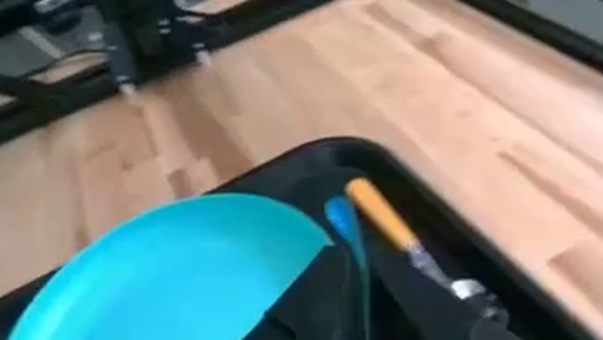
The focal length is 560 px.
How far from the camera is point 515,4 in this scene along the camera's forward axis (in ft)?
2.087

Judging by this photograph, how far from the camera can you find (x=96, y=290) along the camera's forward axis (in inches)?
17.60

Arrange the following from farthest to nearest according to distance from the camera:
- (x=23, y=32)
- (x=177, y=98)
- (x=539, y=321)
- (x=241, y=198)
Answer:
(x=23, y=32)
(x=177, y=98)
(x=241, y=198)
(x=539, y=321)

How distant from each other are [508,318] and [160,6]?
0.571 metres

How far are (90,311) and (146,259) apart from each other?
0.189ft

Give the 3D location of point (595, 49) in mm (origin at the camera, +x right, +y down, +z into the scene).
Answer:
(287, -117, 543)

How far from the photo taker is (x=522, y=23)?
0.618 m

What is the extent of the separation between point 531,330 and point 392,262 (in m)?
0.307

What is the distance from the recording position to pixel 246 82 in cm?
68.7

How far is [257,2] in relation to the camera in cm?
81.7

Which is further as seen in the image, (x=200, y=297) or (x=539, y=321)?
(x=200, y=297)

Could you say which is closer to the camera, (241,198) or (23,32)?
(241,198)

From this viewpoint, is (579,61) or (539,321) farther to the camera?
(579,61)

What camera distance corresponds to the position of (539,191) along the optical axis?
44.2 cm

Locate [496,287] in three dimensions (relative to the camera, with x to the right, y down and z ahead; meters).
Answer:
(0.134, 0.081, 0.384)

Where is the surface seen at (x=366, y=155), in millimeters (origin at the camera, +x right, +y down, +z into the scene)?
(59, -13, 506)

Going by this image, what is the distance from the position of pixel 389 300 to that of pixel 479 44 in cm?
59.2

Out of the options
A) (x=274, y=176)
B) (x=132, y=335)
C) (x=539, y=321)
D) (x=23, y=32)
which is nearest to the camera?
(x=539, y=321)

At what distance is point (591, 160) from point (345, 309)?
0.442 m

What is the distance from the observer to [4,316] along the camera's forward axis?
0.470 metres

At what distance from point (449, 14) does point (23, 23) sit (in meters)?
0.760

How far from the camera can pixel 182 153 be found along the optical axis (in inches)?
23.82

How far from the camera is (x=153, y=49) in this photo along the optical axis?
0.739 m
